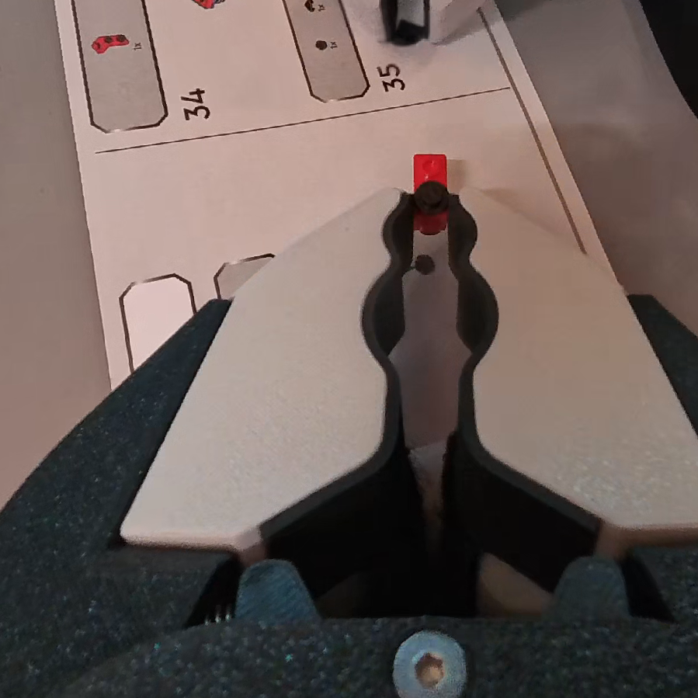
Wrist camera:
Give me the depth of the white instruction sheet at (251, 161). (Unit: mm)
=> about 163 millimetres
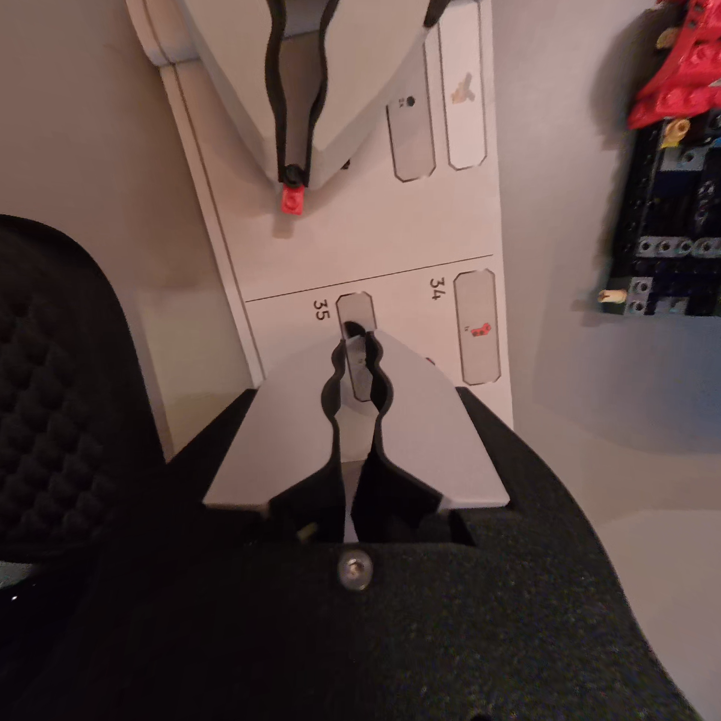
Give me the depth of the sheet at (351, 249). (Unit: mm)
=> about 137 millimetres
